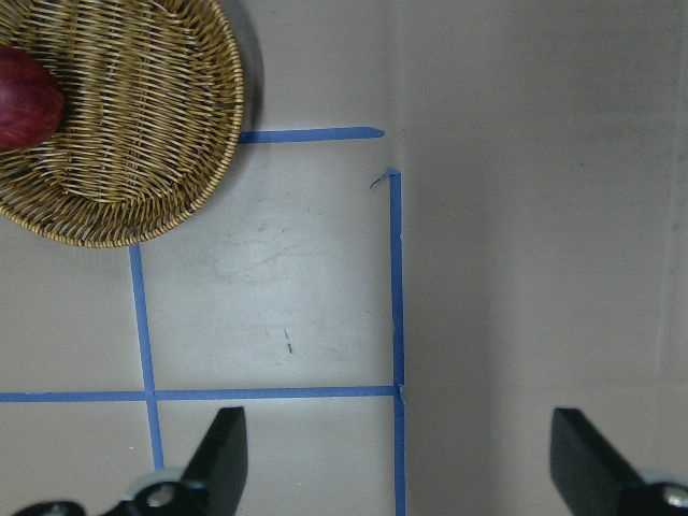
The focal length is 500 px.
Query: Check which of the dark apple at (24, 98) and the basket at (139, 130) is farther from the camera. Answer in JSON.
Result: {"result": "basket"}
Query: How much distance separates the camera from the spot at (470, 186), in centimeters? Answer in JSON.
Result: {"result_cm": 43.1}
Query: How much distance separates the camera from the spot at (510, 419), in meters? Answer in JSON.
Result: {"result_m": 0.470}
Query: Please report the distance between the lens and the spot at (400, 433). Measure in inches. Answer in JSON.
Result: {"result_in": 18.7}
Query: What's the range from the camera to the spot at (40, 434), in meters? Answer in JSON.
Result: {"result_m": 0.489}
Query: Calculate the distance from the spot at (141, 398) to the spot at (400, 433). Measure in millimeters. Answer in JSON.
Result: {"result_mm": 248}
